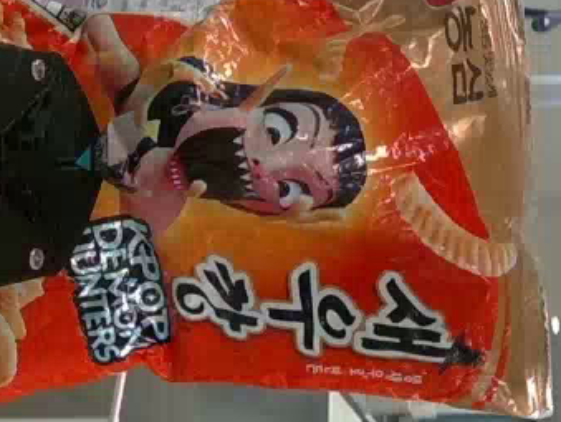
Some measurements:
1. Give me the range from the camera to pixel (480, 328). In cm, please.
roughly 17.1 centimeters
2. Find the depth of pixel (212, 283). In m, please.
roughly 0.184 meters
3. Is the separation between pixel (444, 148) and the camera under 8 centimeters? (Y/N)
N
